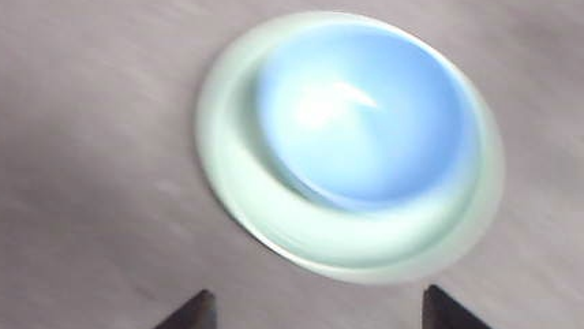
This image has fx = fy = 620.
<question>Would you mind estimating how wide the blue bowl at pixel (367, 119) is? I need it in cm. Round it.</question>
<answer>14 cm</answer>
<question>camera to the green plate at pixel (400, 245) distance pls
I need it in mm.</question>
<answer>416 mm</answer>
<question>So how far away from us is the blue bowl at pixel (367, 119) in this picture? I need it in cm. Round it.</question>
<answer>45 cm</answer>
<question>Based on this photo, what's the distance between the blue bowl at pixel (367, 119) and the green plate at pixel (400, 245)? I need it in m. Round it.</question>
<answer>0.10 m</answer>
